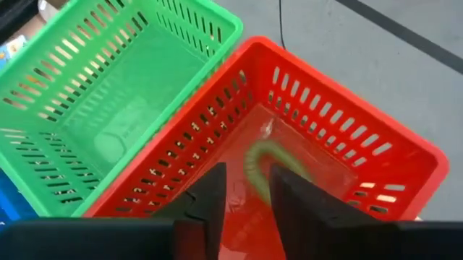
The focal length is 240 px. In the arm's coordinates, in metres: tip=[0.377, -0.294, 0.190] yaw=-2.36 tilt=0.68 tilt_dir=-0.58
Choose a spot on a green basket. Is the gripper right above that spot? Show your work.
Green basket: at (108, 79)
Spot straight below the gripper: (256, 180)
Error right in the picture ≈ -0.127 m
Error up in the picture ≈ 0.088 m
Picture right, in the arm's axes = (cos(yaw), sin(yaw)) = (cos(-2.36), sin(-2.36)) = (-0.710, -0.704)
Picture up, in the arm's axes = (-sin(yaw), cos(yaw)) = (0.704, -0.710)
Move = error right × picture right + error up × picture up = -0.127 × (-0.710, -0.704) + 0.088 × (0.704, -0.710) = (0.152, 0.027) m
Target = tip + move = (0.377, -0.294) + (0.152, 0.027) = (0.529, -0.267) m
Distance to move = √(0.152² + 0.027²) = 0.154 m
Lined up (within 0.02 m)? 0.154 ≥ 0.02, so no
